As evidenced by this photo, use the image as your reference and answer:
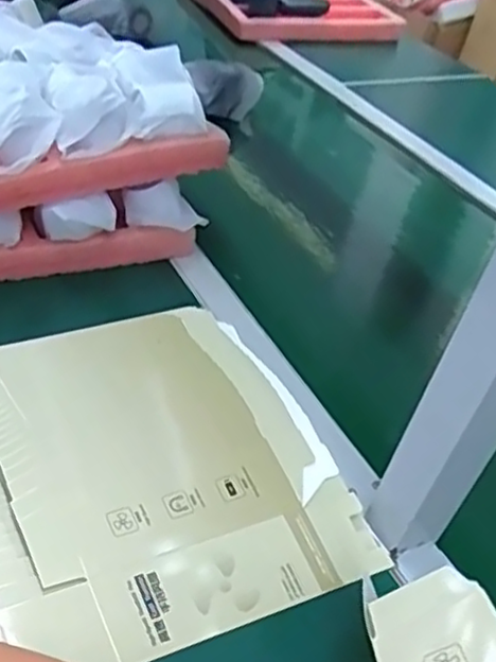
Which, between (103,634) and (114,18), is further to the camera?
(114,18)

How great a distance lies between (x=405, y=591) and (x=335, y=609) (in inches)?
3.22

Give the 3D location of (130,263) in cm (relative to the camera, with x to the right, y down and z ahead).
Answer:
(-12.6, -6.5, 74.1)

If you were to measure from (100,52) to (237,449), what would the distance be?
532 mm

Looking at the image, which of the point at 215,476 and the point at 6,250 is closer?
the point at 215,476

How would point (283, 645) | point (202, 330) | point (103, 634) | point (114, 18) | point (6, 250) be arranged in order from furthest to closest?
point (114, 18) > point (6, 250) > point (202, 330) > point (283, 645) > point (103, 634)

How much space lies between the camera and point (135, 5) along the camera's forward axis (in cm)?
134.4

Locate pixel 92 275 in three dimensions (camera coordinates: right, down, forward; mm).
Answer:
(-163, -53, 723)

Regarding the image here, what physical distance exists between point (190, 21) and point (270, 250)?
942mm

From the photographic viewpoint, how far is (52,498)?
16.63 inches

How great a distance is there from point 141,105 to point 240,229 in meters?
0.16

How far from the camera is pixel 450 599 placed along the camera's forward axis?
1.213 feet

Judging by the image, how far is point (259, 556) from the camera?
1.468ft

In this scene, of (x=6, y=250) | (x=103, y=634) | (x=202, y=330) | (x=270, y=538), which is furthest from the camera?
(x=6, y=250)

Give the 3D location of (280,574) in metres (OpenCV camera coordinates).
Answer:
(0.022, 0.162, 0.444)

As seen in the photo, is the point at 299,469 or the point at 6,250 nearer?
the point at 299,469

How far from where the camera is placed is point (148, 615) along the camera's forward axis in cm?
39.5

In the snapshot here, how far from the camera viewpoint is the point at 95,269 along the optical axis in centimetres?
72.4

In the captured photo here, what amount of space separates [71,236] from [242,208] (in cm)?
18.1

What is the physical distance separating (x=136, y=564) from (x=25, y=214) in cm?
38.9

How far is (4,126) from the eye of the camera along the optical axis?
0.62 metres

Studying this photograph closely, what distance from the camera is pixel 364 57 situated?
5.196 ft

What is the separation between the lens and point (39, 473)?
43.2 cm
